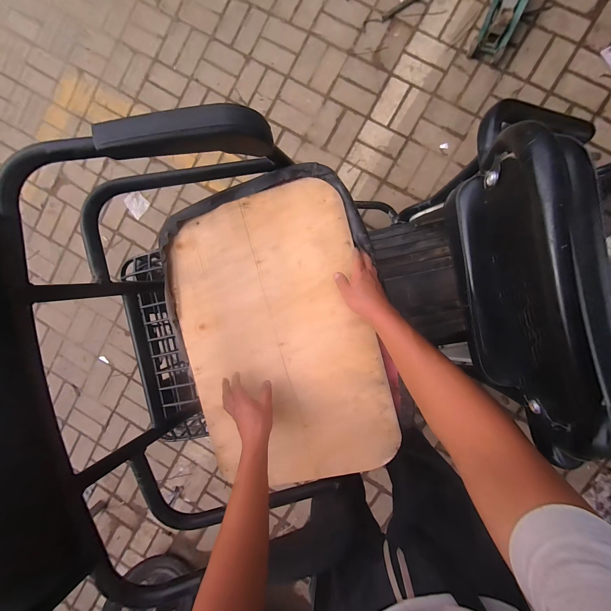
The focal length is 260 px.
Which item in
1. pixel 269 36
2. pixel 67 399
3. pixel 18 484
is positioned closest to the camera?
pixel 18 484

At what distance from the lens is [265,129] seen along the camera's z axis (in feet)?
1.453

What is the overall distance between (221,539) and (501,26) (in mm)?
1683

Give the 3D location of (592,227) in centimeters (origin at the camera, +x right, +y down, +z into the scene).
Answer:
(25.7, -7.0, 23.2)

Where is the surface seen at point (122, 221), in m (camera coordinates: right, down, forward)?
(-0.888, -0.405, 1.254)

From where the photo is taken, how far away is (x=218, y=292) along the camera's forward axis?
0.580 meters

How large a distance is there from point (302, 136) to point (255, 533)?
1.312 m

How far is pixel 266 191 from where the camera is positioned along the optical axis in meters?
0.551

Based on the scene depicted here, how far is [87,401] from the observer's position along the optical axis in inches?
52.25

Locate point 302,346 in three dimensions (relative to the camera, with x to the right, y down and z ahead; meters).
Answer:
(-0.006, 0.089, 0.565)

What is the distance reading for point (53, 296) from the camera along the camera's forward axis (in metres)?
0.439

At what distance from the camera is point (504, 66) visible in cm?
103.5

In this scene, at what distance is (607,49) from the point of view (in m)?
0.975

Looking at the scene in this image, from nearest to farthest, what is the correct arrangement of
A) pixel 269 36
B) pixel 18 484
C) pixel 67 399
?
pixel 18 484
pixel 269 36
pixel 67 399

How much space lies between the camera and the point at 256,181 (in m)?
0.553

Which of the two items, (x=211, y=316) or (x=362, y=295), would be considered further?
(x=211, y=316)

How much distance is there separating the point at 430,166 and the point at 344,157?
36.3 centimetres

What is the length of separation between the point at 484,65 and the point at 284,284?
50.85 inches

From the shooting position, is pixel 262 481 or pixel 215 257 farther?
pixel 215 257

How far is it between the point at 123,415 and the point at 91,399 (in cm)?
19.0

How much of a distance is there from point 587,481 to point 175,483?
183.1 cm

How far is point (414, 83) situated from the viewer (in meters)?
1.071

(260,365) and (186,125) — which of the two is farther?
(260,365)
